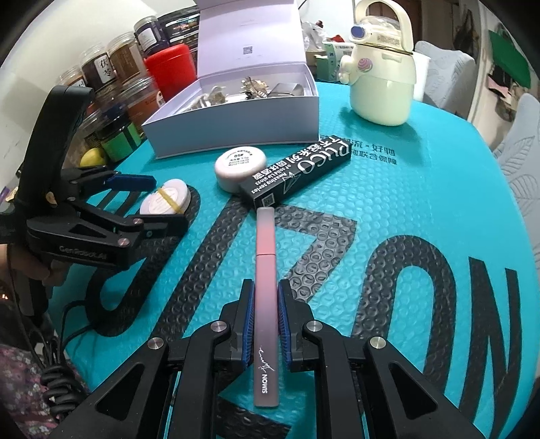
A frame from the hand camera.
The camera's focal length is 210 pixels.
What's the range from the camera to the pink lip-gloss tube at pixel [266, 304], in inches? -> around 4.3 inches
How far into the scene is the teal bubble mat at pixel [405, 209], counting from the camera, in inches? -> around 5.9 inches
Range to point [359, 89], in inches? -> around 8.2 inches
